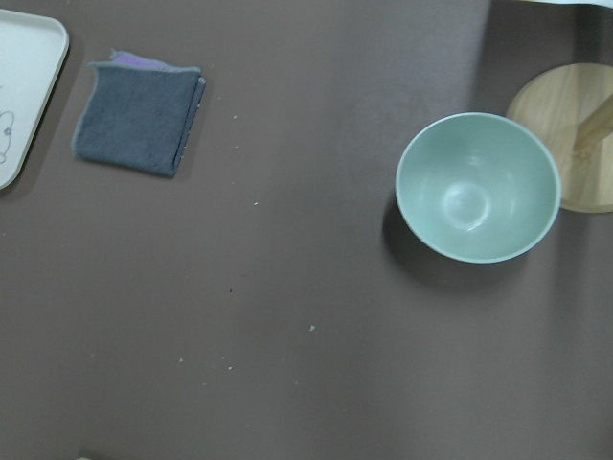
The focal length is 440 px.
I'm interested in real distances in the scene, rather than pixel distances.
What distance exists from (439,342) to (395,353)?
0.042m

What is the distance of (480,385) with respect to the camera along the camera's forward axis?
398 mm

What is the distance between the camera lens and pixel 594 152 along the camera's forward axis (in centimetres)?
41.6

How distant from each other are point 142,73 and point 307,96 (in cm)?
19.1

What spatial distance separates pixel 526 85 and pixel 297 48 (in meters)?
0.243

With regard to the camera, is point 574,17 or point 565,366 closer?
point 565,366

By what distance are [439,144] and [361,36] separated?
0.543ft

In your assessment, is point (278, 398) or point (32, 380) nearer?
point (278, 398)

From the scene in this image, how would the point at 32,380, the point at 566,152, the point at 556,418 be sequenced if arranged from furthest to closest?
the point at 32,380, the point at 566,152, the point at 556,418

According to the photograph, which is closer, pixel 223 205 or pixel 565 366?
pixel 565 366

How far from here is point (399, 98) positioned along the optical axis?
1.528ft

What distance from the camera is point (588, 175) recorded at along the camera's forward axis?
1.357ft

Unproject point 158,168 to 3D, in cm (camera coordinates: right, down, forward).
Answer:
(-15.9, -6.4, 47.3)

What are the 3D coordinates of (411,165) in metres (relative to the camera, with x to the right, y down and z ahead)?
(0.094, -0.057, 0.402)

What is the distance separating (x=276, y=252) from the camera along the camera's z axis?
0.448 m

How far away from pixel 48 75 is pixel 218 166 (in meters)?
0.249

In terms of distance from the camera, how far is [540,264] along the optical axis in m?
0.413

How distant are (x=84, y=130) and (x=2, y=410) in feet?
1.002

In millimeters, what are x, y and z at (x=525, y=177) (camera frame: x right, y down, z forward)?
(195, -46, 398)

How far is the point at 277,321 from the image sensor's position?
1.421 ft

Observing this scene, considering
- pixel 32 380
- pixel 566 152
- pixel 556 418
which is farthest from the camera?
pixel 32 380

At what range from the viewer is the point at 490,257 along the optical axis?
372 millimetres

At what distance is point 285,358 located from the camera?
0.425 meters
